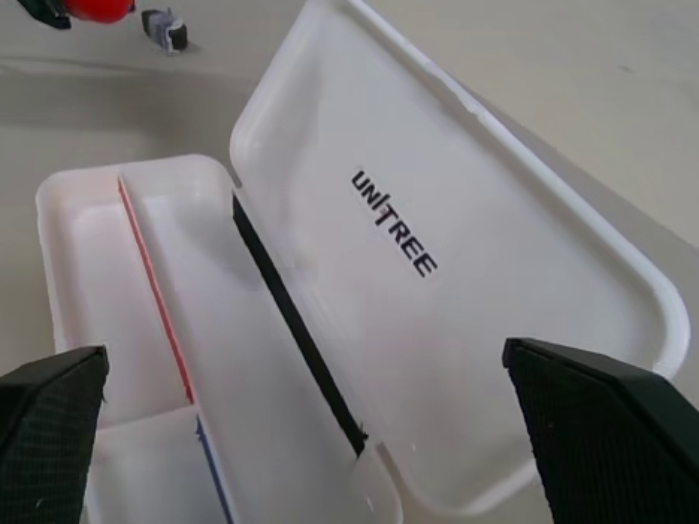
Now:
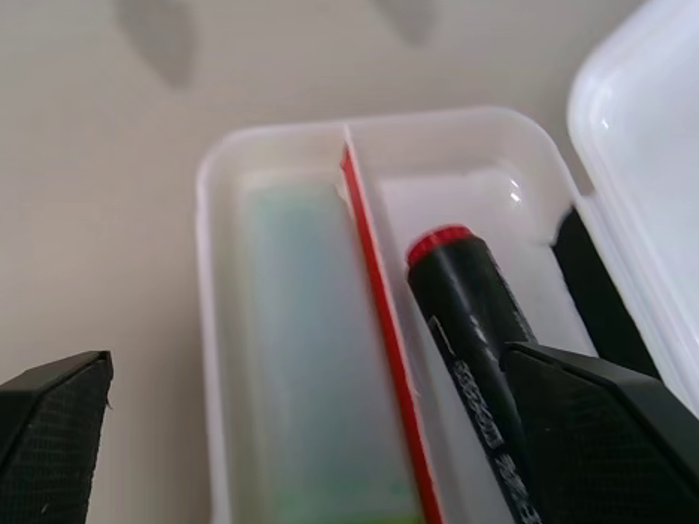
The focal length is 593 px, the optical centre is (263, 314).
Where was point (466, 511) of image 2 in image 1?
[194, 332]
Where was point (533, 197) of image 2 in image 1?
[220, 196]
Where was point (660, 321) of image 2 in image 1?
[272, 232]
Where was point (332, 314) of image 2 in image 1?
[116, 252]
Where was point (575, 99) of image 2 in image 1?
[232, 147]
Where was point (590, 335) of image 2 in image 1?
[252, 251]
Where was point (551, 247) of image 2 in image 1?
[232, 217]
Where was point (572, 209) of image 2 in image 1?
[233, 195]
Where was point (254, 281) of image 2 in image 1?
[74, 247]
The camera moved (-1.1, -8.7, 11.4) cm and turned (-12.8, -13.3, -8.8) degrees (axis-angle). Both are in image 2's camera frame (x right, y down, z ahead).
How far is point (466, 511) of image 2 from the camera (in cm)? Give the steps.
Match in image 1: (194, 332)
Lens distortion: small
With the camera's turn undone = (194, 332) rotated by (12.8, 13.3, 8.8) degrees = (341, 198)
Shift in y = 198 - 511 = -313 px
Pixels from centre = 198 - 314 = -116 px
Depth = (focal length * move down - pixels from centre * move ahead) / shift = (593 * (-8.7) - (-116) * 11.4) / (-313) = (-5159.1 - (-1322.4)) / (-313) = -3836.7 / (-313) = 12.3 cm
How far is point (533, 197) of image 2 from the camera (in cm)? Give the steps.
Match in image 1: (220, 196)
Lens distortion: small
With the camera's turn undone = (220, 196) rotated by (12.8, 13.3, 8.8) degrees = (392, 52)
Shift in y = 52 - 197 = -145 px
Pixels from centre = 52 - 314 = -262 px
Depth = (focal length * move down - pixels from centre * move ahead) / shift = (593 * (-8.7) - (-262) * 11.4) / (-145) = (-5159.1 - (-2986.8)) / (-145) = -2172.3 / (-145) = 15.0 cm
